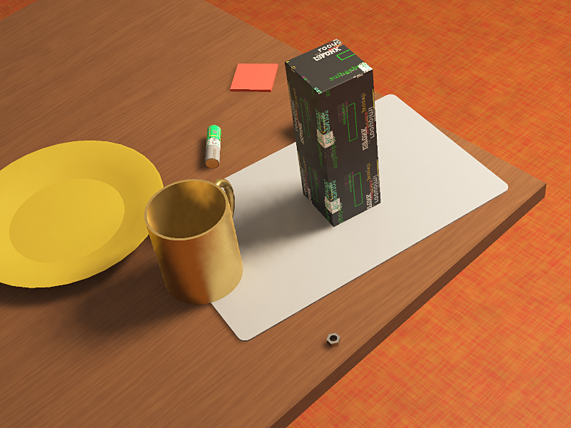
Prompt: From where this photo was taken, how far away is the nut seen at (335, 342)? (in metres)
Response: 1.00

Prompt: Please report the distance between the lens and the box seen at (335, 130). (in metres)
Response: 1.02

Prompt: Estimate how far from the lens the battery seen at (213, 147) is. (in metres)
Response: 1.22

Prompt: How far is the plate seen at (72, 211) from me, looking through this camera? (in metres)
Response: 1.19

